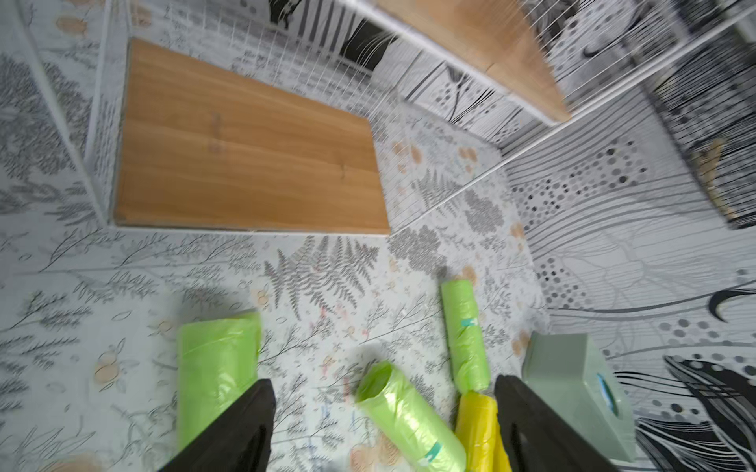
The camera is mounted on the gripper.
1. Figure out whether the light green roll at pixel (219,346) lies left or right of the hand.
left
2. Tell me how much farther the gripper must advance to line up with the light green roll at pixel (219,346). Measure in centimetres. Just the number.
8.3
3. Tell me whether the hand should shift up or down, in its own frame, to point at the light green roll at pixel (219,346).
down
